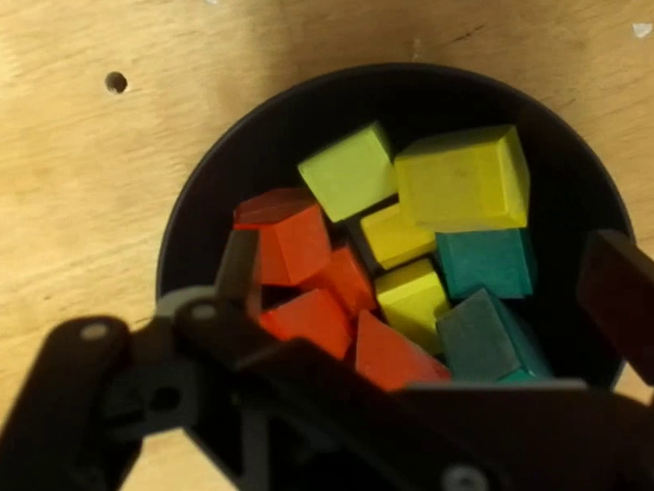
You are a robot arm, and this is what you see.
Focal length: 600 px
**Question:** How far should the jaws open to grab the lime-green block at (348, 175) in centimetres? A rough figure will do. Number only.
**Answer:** 3

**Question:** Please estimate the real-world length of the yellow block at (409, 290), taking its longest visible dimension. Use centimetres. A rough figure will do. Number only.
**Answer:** 4

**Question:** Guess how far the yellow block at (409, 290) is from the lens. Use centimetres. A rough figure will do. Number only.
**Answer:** 25

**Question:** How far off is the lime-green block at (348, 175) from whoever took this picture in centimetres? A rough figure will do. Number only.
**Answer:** 23

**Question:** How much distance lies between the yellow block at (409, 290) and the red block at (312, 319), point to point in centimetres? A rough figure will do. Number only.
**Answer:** 4

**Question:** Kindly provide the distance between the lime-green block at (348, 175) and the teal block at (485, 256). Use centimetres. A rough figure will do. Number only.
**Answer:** 6

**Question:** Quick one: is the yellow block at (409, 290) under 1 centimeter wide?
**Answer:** no

